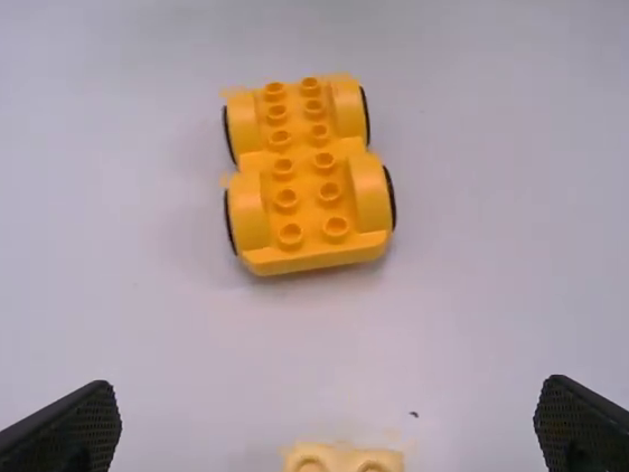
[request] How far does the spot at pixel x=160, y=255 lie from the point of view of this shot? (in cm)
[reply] About 18.0 cm
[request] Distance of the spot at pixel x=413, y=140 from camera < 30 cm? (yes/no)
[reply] Yes
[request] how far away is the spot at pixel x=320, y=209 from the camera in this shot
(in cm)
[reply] About 16.2 cm
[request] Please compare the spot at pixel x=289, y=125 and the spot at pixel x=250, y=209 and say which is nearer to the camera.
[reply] The spot at pixel x=250, y=209
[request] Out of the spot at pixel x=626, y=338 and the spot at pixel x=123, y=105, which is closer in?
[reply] The spot at pixel x=626, y=338
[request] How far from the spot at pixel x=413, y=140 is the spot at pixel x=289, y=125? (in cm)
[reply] About 6.0 cm
